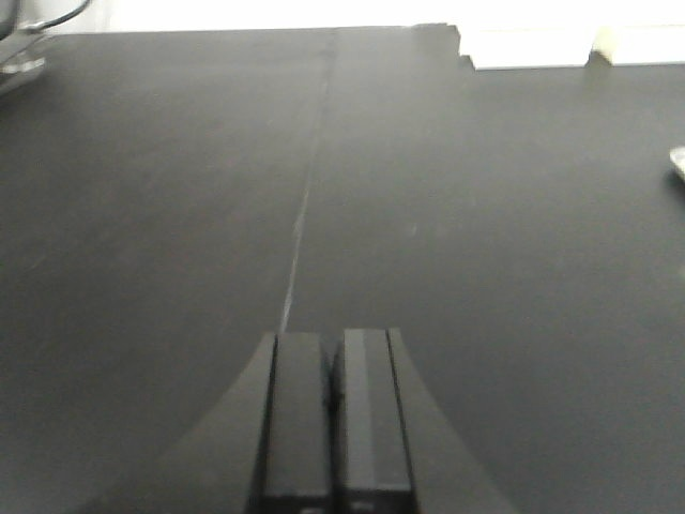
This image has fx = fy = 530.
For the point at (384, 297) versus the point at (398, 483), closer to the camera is the point at (398, 483).
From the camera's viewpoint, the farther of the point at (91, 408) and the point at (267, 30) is the point at (267, 30).
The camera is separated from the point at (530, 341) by 29.4cm.
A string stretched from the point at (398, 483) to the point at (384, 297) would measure 25.5cm.
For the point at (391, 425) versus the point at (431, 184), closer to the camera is the point at (391, 425).
